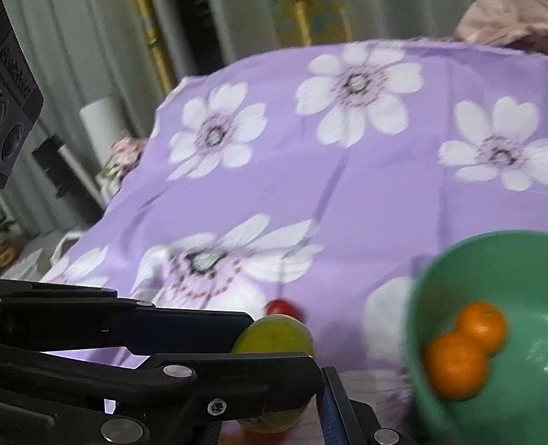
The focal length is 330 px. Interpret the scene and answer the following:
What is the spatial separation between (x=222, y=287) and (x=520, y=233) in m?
0.285

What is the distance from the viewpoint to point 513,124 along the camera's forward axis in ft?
1.556

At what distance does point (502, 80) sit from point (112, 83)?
4.477 feet

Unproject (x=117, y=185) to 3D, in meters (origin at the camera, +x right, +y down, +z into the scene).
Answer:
(-0.413, -0.113, 0.811)

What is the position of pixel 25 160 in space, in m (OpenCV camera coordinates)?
(-1.532, -0.481, 1.630)

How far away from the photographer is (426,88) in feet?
1.747

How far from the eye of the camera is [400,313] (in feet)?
0.737

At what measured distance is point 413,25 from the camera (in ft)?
2.769

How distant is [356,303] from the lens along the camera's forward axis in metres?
0.263

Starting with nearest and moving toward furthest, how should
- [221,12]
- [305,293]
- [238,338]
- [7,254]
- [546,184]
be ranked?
[238,338], [305,293], [546,184], [221,12], [7,254]

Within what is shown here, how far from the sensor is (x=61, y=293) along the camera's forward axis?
0.105m

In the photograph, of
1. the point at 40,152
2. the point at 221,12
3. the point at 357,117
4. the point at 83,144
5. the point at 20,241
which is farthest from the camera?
the point at 20,241

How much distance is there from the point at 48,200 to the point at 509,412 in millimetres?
2272

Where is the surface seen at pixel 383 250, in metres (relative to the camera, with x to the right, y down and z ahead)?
(0.109, 0.025, 0.315)

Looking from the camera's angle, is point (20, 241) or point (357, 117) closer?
point (357, 117)

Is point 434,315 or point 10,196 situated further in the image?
point 10,196

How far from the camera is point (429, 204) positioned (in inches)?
15.23

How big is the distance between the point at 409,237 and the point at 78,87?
156.6 cm

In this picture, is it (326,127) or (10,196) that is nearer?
(326,127)

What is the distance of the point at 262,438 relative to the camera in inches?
7.12

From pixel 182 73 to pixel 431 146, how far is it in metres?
0.915

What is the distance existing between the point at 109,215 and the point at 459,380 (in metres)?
0.675

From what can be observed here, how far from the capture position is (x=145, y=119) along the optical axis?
128.5 centimetres
